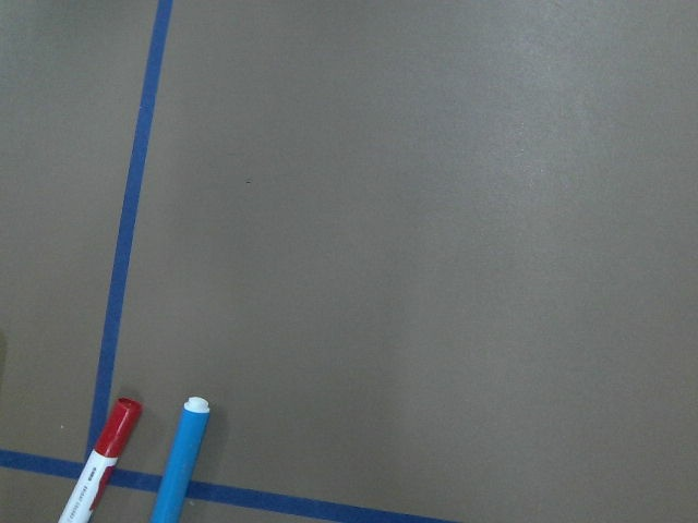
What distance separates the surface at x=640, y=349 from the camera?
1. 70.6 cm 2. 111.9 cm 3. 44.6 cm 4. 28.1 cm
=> 4. 28.1 cm
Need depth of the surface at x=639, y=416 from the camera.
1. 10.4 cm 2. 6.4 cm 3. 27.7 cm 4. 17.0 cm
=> 3. 27.7 cm
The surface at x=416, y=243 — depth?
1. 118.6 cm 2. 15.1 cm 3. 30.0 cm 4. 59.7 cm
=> 3. 30.0 cm
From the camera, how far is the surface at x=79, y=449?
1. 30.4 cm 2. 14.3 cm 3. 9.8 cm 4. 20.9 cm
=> 1. 30.4 cm
